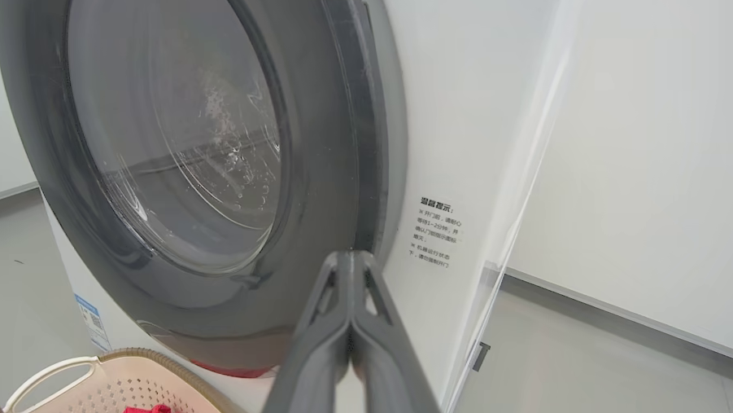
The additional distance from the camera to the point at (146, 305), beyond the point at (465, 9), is 17.4 centimeters.
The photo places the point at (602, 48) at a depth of 66.7 centimeters.
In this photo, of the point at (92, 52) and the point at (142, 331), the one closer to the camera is the point at (92, 52).
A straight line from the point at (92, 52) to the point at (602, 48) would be 69.0 centimeters long.
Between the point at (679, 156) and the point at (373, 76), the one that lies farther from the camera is the point at (679, 156).
